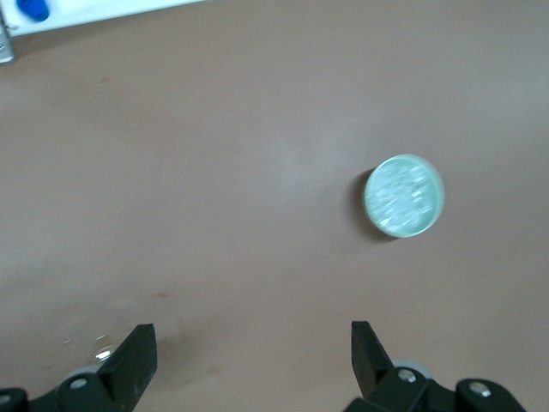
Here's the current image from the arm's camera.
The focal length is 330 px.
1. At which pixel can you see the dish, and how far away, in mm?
<405, 195>, 565 mm
